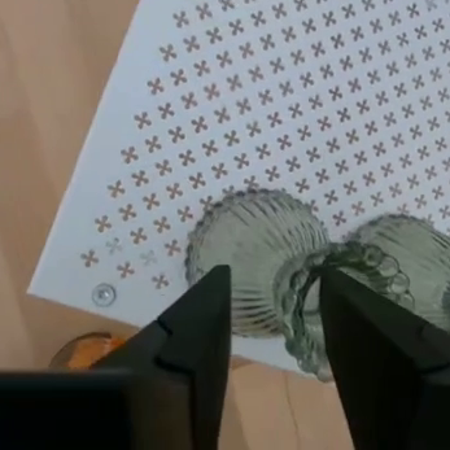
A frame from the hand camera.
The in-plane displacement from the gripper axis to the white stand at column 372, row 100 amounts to 5.5 cm to the right and 3.6 cm up.
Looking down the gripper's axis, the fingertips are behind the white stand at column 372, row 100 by 11.9 cm.
